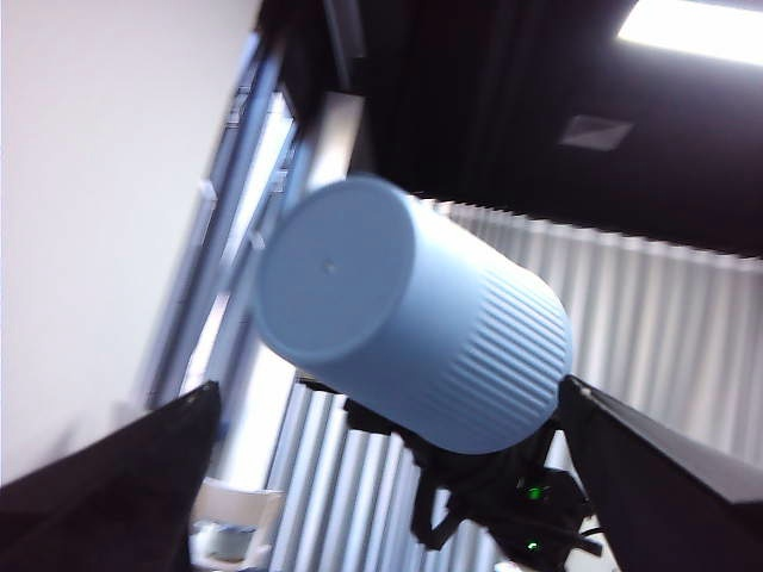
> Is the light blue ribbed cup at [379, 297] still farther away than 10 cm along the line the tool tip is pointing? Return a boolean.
false
